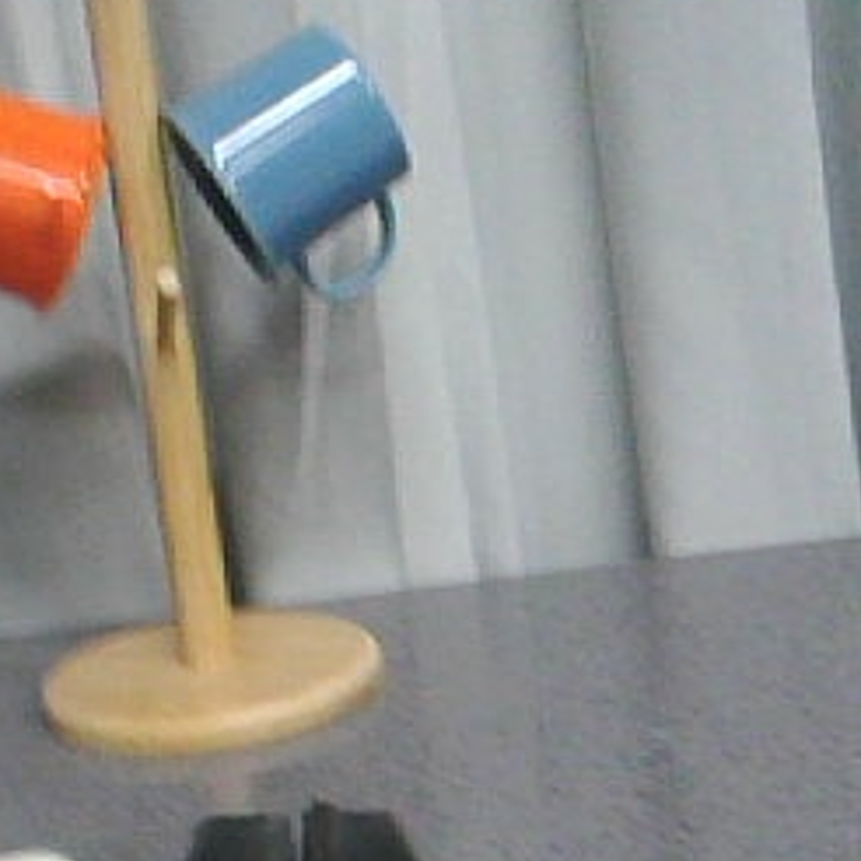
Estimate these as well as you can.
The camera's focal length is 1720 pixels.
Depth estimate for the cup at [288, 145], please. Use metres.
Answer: 0.611 metres
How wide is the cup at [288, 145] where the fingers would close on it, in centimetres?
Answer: 7.3 centimetres
